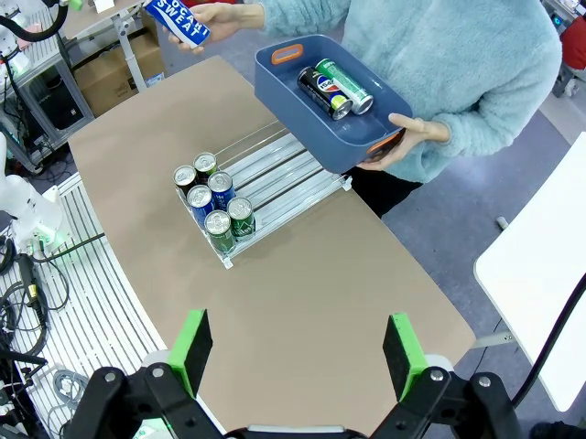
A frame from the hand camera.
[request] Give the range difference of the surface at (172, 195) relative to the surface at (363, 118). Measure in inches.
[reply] 7.2 inches
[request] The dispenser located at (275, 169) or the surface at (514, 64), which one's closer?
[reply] the surface at (514, 64)
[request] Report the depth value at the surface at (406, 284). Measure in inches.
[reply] 29.6 inches
